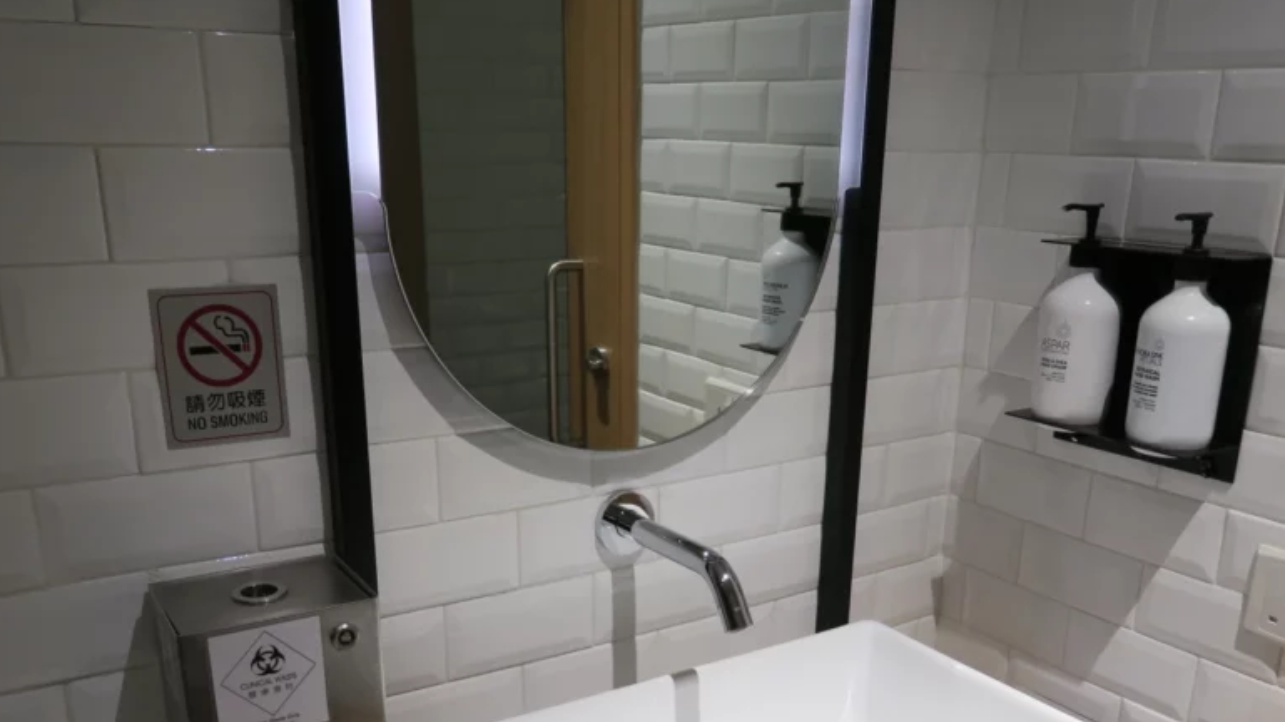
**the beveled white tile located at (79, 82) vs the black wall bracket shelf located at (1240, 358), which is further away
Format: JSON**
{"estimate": "black wall bracket shelf"}

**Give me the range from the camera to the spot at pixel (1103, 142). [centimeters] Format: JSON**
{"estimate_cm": 127.1}

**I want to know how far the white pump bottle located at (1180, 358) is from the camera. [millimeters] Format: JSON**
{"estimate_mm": 1171}

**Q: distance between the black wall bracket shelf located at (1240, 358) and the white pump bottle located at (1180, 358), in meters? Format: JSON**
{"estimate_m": 0.054}

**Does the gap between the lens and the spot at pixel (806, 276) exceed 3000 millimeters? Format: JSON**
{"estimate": false}

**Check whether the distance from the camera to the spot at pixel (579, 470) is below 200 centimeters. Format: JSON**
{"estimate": true}

